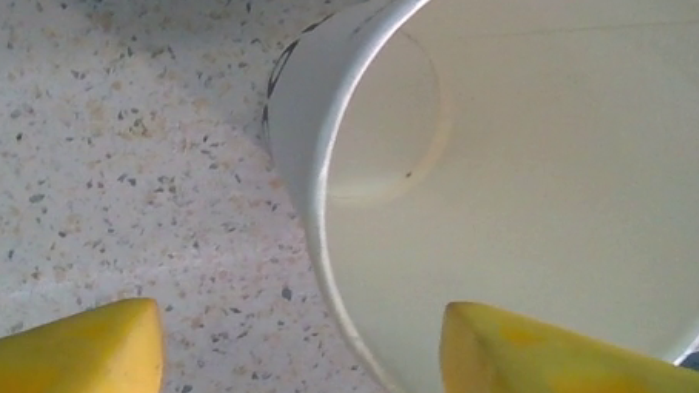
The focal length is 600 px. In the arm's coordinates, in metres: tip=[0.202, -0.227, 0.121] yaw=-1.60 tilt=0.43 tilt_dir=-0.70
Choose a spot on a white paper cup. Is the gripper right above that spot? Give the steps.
White paper cup: pixel (539, 176)
Going straight down, the gripper lands at: (211, 172)
Offset right in the image ~ 0.081 m
Offset up in the image ~ 0.007 m
Image right, in the arm's axes = (cos(yaw), sin(yaw)) = (cos(-1.60), sin(-1.60)) = (-0.029, -1.000)
Image up, in the arm's axes = (-sin(yaw), cos(yaw)) = (1.000, -0.029)
Move = offset right * image right + offset up * image up = 0.081 * (-0.029, -1.000) + 0.007 * (1.000, -0.029) = (0.005, -0.081) m
Goal = tip + move = (0.202, -0.227) + (0.005, -0.081) = (0.207, -0.308) m
Length of the move = sqrt(0.005**2 + (-0.081)**2) = 0.081 m
Lined up (within 0.02 m)? 0.081 >= 0.02, so no
